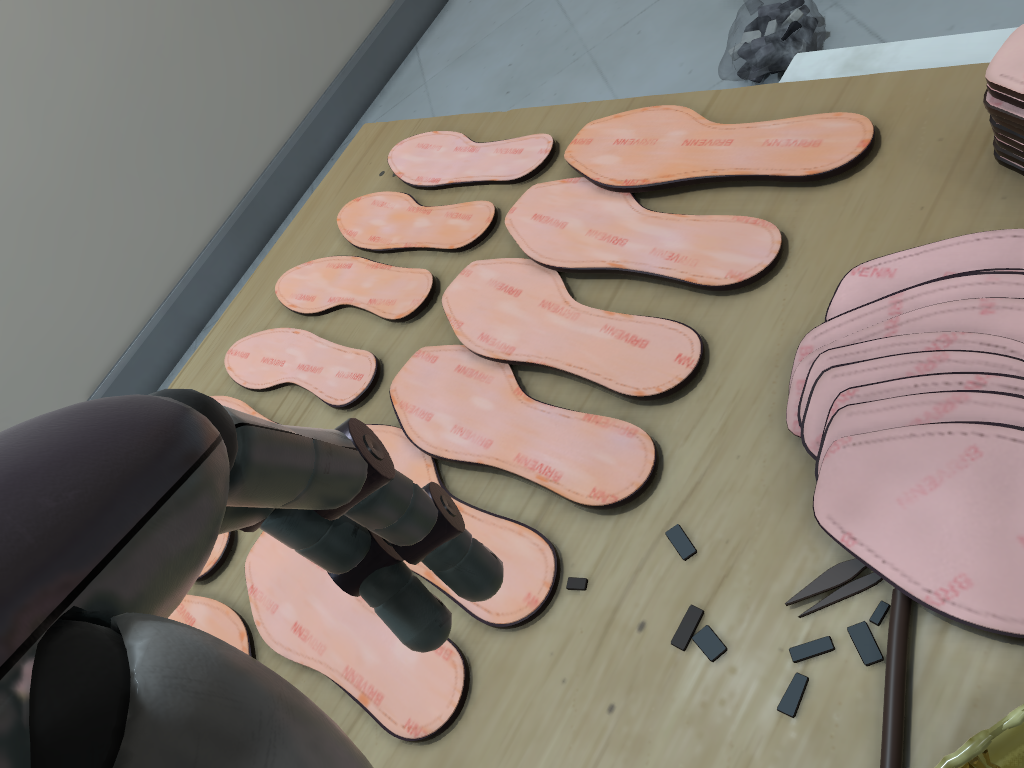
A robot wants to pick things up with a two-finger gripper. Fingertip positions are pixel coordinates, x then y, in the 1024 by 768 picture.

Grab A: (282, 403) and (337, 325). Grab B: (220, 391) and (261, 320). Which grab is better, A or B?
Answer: A

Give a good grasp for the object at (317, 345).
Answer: [[277, 396], [320, 329]]

